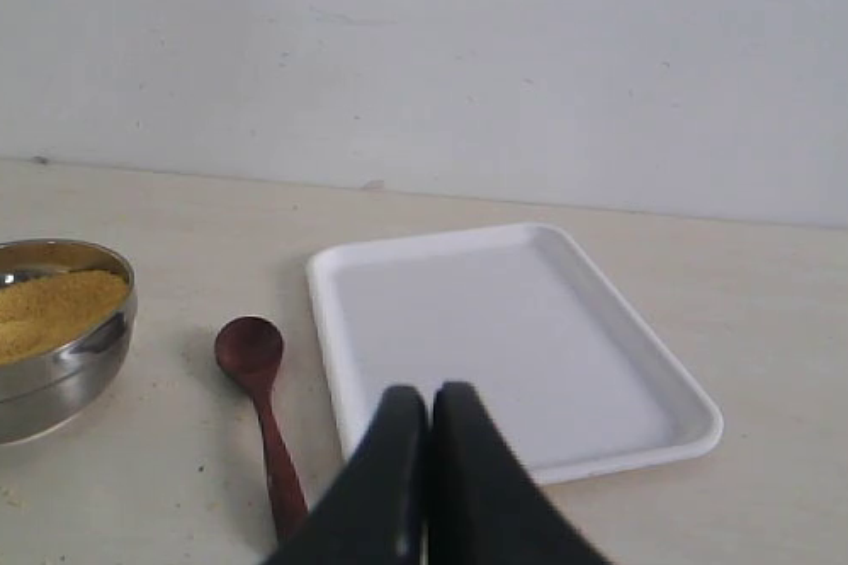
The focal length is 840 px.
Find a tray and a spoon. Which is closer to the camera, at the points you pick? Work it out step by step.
Tray: at (508, 310), depth ~ 55.9 cm
Spoon: at (247, 344), depth ~ 50.5 cm
Comparison: 50.5 < 55.9
Closer: spoon
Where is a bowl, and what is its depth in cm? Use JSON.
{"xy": [14, 400], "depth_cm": 40.5}
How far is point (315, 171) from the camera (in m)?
0.747
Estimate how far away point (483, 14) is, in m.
0.647
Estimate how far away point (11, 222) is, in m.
0.686
